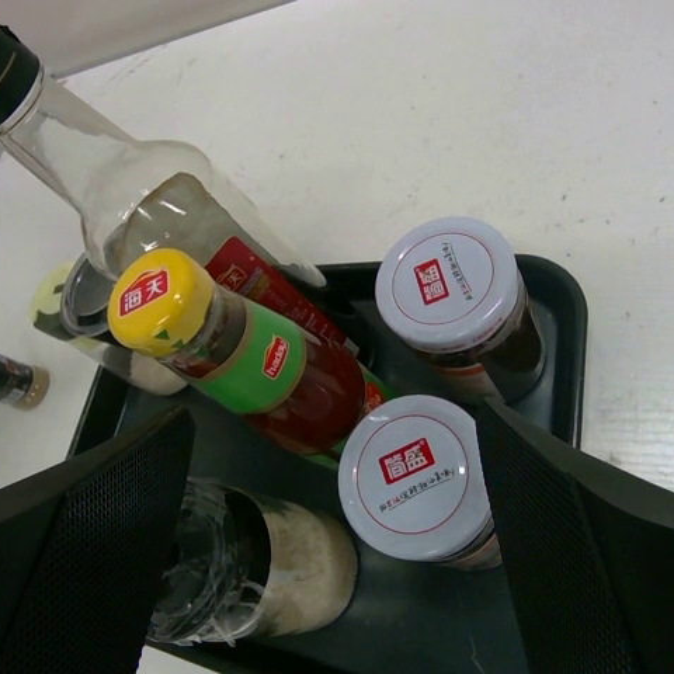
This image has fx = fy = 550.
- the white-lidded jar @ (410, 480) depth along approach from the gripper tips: 0.012 meters.
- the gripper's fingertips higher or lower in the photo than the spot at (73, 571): Higher.
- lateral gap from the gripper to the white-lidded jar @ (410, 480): Right: 0.027 meters.
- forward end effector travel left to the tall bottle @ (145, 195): 0.089 meters.
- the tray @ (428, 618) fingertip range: 0.174 meters.
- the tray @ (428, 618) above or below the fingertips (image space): Below.
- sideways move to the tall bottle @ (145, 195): Left: 0.070 meters.
